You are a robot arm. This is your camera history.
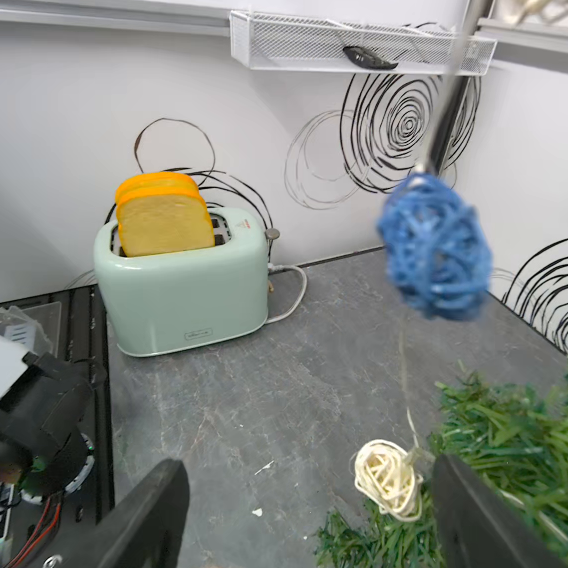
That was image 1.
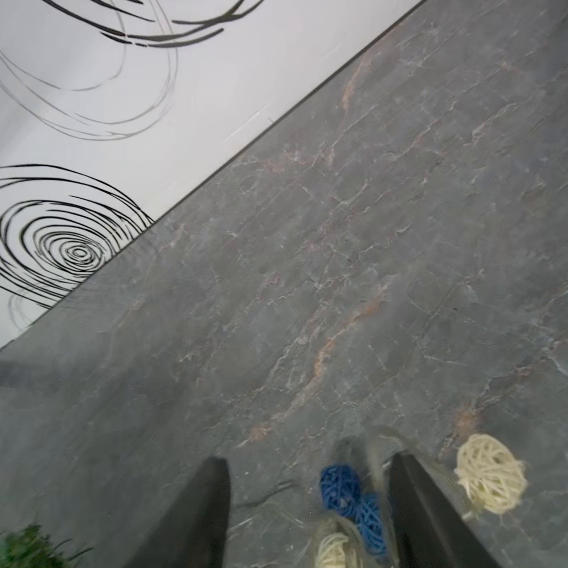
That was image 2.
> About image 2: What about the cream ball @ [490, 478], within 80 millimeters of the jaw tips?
no
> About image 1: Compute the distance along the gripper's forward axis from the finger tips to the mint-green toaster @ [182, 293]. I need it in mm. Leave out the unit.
324
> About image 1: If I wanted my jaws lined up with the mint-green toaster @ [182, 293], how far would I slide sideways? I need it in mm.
left by 170
